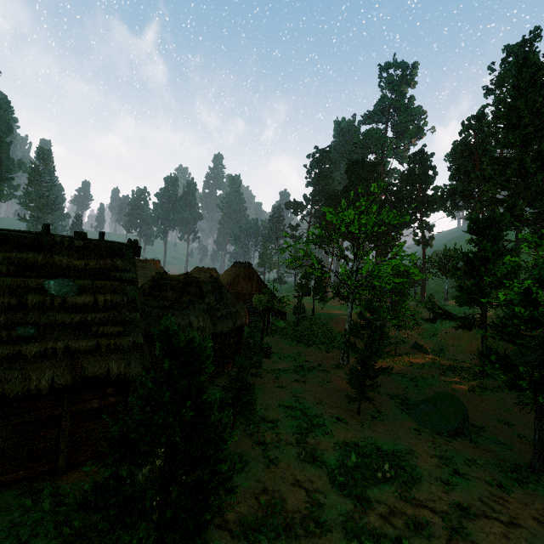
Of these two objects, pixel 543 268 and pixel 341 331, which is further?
pixel 341 331

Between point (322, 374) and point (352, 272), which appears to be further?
point (352, 272)

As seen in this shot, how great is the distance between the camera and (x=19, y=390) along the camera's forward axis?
7.97 m

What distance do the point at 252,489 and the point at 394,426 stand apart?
28.5 ft

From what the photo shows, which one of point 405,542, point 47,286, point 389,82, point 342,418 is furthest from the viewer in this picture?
point 389,82

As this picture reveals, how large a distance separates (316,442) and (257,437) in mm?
2674

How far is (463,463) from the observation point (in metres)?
11.8

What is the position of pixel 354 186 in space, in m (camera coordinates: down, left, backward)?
(-17.47, -16.77, -55.62)

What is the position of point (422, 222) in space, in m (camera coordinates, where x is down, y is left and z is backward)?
(-9.50, -28.66, -51.97)

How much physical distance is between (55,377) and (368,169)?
199 feet

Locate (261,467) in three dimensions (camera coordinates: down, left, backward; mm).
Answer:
(7541, 409, -10469)

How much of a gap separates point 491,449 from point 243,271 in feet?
105

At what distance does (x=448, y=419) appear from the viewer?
14.4 meters

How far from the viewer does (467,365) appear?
2581cm

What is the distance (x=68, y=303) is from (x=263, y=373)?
13834 mm

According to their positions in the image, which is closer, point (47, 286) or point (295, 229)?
point (47, 286)

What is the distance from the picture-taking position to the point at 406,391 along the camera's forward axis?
730 inches

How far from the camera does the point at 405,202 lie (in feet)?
166

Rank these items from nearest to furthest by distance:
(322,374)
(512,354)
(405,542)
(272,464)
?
(405,542)
(272,464)
(322,374)
(512,354)

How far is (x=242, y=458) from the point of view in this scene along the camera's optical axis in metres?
10.5

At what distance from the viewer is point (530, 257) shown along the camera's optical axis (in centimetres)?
5659

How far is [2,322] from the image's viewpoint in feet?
28.1

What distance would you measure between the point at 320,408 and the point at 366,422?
2.52 meters
